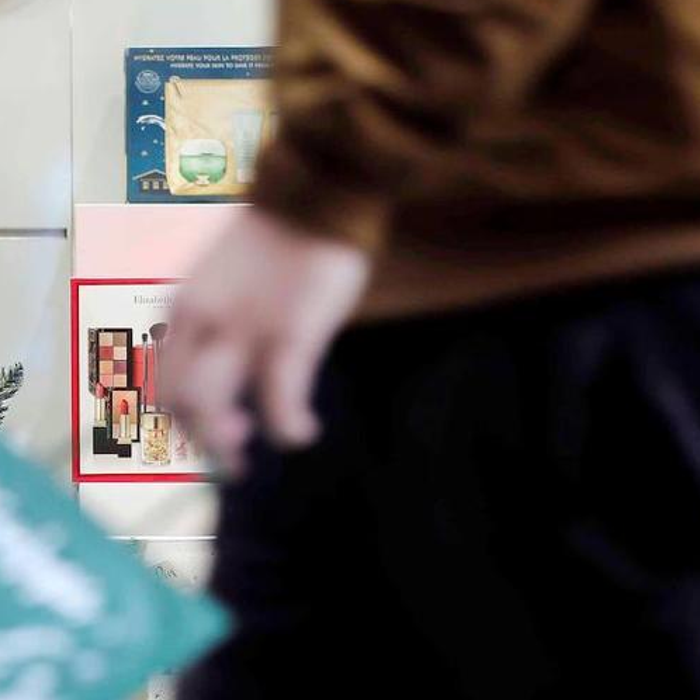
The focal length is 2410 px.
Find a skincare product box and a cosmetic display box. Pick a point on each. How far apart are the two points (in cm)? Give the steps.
Skincare product box: at (196, 121), depth: about 239.3 cm
Cosmetic display box: at (125, 384), depth: about 252.3 cm
Offset in the image plane: about 26.6 cm
Depth offset = 252.3 - 239.3 = 13.0 cm
Total distance = sqrt(offset in the image plane^2 + depth offset^2) = sqrt(26.6^2 + 13.0^2) = 29.6 cm
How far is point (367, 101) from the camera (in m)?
1.08
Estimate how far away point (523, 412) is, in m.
1.07
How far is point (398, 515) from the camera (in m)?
1.10
